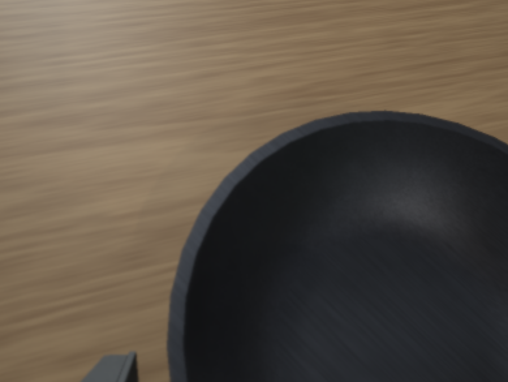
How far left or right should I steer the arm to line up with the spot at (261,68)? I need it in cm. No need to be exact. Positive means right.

-2

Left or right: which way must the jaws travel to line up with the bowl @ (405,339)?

right

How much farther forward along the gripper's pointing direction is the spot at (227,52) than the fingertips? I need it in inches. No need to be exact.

3

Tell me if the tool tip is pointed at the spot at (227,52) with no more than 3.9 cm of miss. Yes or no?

No.

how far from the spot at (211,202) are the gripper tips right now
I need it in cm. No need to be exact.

5

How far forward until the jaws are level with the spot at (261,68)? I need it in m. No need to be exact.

0.07

